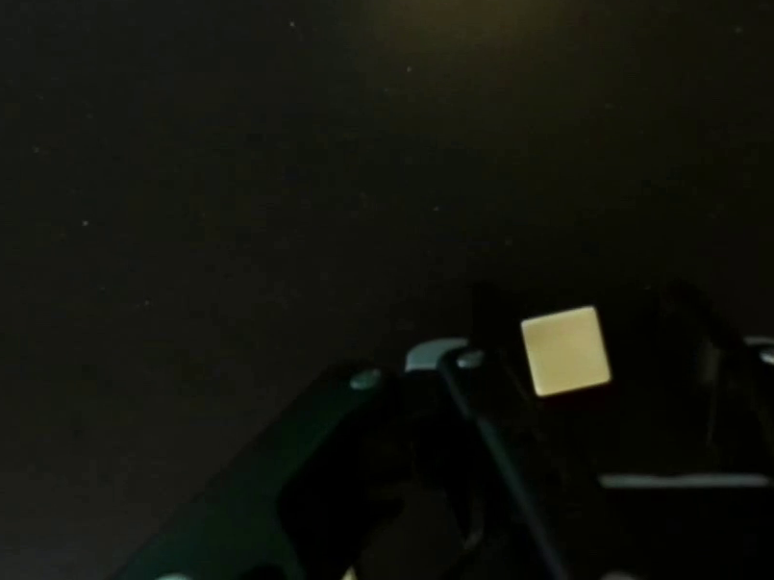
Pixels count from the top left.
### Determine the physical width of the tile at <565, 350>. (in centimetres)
2.0 centimetres

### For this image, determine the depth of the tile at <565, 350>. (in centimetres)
17.5 centimetres

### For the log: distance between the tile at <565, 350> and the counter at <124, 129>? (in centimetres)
12.8 centimetres

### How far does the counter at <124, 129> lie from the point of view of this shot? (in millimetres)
186 millimetres

